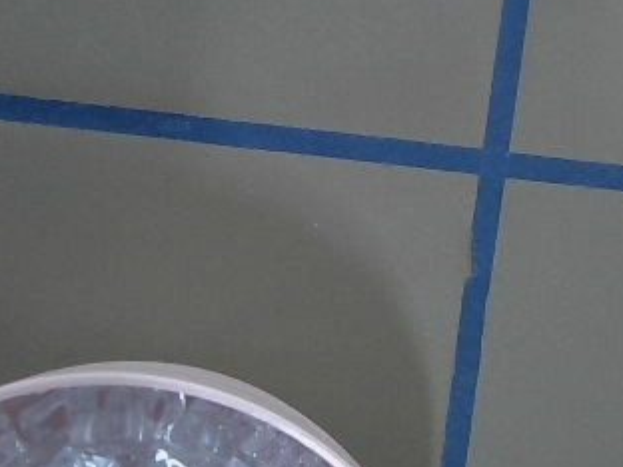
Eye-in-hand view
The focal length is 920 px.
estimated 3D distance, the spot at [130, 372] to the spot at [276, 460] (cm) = 7.6
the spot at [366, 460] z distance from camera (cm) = 36.7
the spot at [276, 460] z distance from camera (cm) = 31.7
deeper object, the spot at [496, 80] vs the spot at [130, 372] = spot at [496, 80]
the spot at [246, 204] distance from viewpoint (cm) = 35.2
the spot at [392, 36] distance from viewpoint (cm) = 34.2
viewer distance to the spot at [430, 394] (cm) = 36.3
